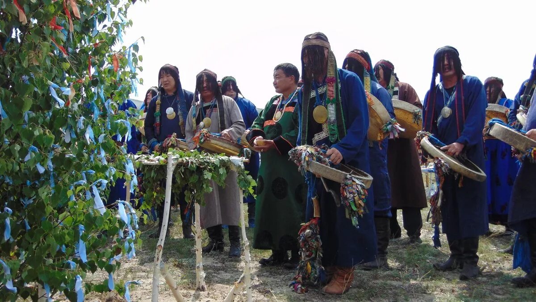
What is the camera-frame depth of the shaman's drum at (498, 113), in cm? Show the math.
Edges: (485, 110), (509, 110)
True size across the line of sight ≈ 30.8 cm
Apparent size = 509 - 485 = 24 px
Focal length ≈ 500 px
Distance from the camera = focal length × true size / apparent size = 500 × 30.8 / 24 = 641.7 cm
